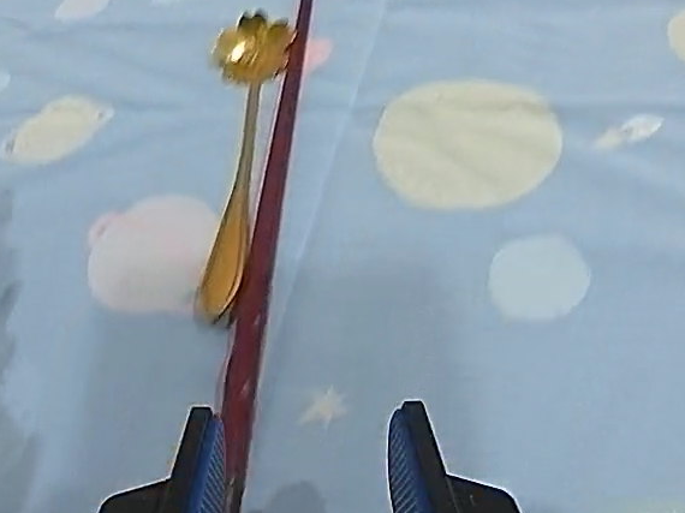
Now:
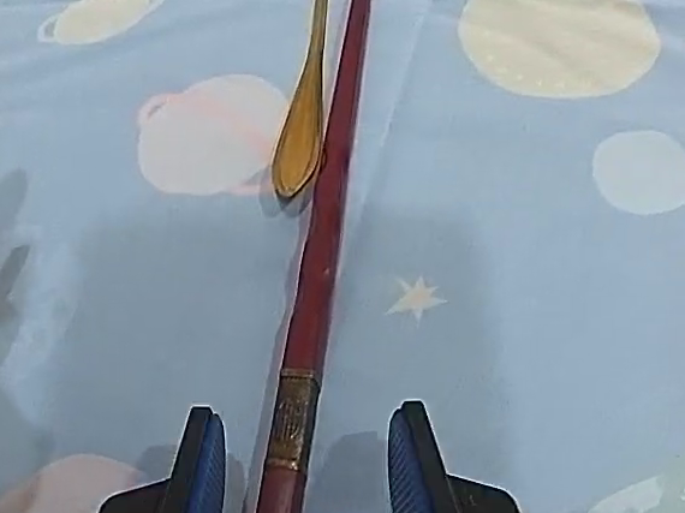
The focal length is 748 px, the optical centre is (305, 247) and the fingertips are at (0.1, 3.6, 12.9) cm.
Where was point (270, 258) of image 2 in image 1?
[201, 372]
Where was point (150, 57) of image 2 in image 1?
[99, 176]
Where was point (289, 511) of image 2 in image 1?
out of view
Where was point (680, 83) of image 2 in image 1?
[581, 184]
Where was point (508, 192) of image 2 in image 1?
[411, 305]
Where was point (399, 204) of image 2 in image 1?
[313, 320]
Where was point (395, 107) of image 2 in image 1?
[313, 224]
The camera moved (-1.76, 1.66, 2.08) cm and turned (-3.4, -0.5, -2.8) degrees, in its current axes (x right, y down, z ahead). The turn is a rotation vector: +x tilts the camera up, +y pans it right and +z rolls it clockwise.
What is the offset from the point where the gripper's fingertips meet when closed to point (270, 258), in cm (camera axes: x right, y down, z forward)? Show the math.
Same point in image 1: (201, 372)
Lens distortion: small
Without the rotation = (201, 372) rotated by (3.4, 0.5, 2.8) degrees = (204, 322)
Shift in x = 204 − 270 = -66 px
Pixels from centre = 204 − 305 = -101 px
Depth = (focal length × move right − pixels from centre × move ahead) ÷ shift = (748 × (-1.76) − (-101) × 2.08) ÷ (-66) = (-1316.48 − (-210.08)) ÷ (-66) = -1106.4 ÷ (-66) = 16.8 cm
Right of the camera = (x − centre x) × depth ÷ focal length = (270 − 305) × 16.8 ÷ 748 = -0.8 cm
Down from the camera = (y − centre y) × depth ÷ focal length = (258 − 247) × 16.8 ÷ 748 = 0.2 cm
From the fingertips = (right, down, depth) − fingertips = (-0.8, 0.2, 16.8) − (0.1, 3.6, 12.9) = (-0.9, -3.4, 3.9) cm
Between the fingers? no
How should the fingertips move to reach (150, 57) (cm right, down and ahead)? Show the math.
Same point in image 1: (99, 176)
Lens distortion: too large to triangulate
Estimated depth ≈ 21.8 cm
Right of the camera ≈ -4.7 cm
Down from the camera ≈ -5.8 cm
From the fingertips = (right, down, depth) − fingertips = (-4.7, -5.8, 21.8) − (0.1, 3.6, 12.9) = (-4.8, -9.4, 8.9) cm
Between the fingers? no
